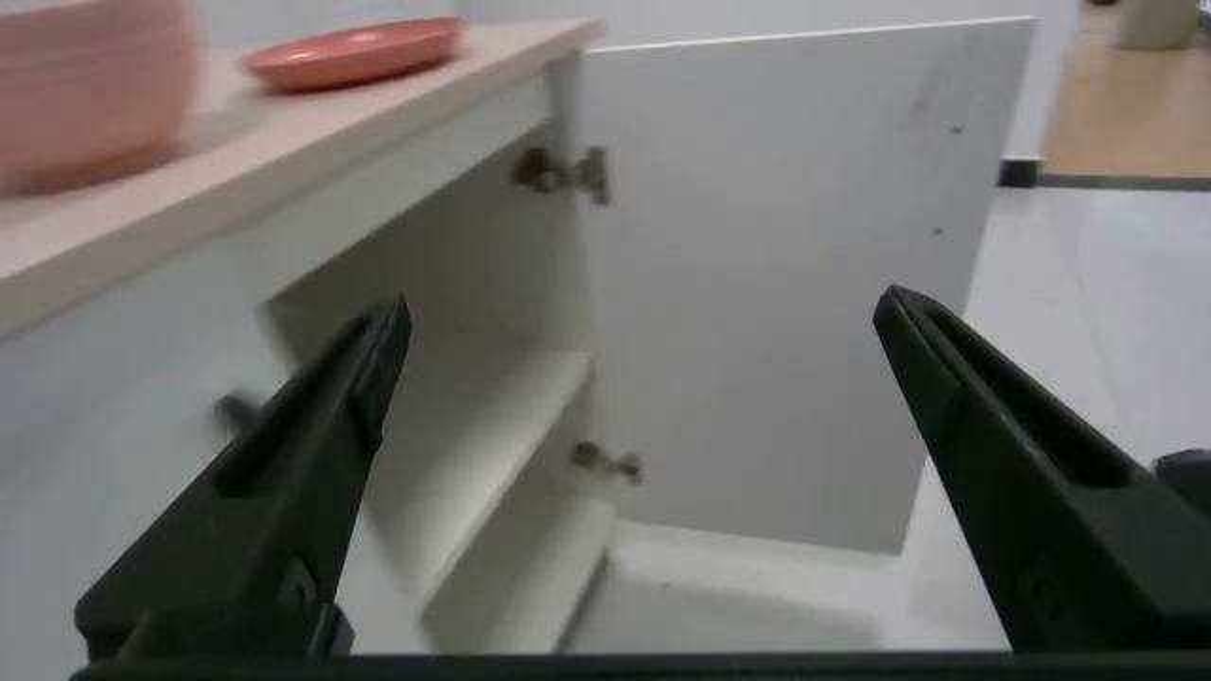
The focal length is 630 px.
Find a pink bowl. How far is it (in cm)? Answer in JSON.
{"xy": [426, 44], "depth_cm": 46.9}
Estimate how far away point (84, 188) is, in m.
0.313
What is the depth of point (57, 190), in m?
0.310
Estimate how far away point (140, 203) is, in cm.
28.3
